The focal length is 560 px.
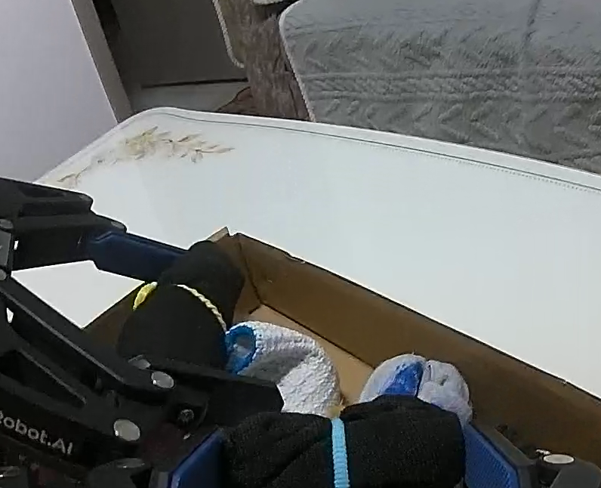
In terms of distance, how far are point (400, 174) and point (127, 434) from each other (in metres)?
0.290

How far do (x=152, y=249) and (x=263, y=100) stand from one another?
1251mm

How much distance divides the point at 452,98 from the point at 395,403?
986 mm

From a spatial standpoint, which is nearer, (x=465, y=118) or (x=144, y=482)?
(x=144, y=482)

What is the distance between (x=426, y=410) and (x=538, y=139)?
3.050 feet

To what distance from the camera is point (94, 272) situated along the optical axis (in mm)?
384

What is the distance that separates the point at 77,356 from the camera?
14.4cm

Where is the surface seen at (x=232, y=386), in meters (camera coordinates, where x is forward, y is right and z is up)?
(0.171, -0.022, -0.044)

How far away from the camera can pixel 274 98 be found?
139.4 cm

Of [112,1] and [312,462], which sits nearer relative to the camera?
[312,462]

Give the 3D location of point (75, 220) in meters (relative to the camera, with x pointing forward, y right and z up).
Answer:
(0.221, -0.094, 0.011)

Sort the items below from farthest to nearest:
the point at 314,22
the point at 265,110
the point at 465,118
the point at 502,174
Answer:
the point at 265,110 → the point at 314,22 → the point at 465,118 → the point at 502,174

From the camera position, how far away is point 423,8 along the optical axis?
41.28 inches

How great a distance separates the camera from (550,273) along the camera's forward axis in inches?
10.74

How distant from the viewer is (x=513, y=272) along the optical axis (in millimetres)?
280

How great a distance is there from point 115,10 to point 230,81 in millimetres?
669

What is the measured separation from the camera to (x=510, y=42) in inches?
35.44

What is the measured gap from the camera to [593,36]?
2.663ft

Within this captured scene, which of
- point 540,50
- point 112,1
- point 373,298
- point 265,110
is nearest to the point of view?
point 373,298

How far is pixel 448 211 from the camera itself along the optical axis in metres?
0.335

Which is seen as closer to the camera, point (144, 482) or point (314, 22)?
point (144, 482)

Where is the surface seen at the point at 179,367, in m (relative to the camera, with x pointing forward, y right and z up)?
(0.164, -0.037, -0.036)

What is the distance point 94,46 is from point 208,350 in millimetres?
1520
